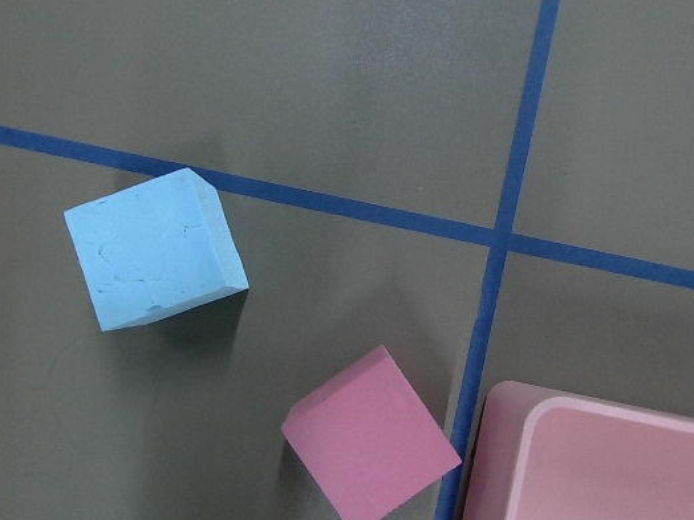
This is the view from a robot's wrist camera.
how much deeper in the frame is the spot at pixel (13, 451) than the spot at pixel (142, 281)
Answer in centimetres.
Approximately 5.8 centimeters
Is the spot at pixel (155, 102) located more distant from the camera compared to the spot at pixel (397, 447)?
Yes
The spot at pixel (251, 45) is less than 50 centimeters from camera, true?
Yes
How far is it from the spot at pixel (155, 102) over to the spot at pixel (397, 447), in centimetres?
Approximately 22.7 centimeters
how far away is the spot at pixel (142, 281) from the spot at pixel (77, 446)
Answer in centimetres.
Approximately 12.3 centimeters
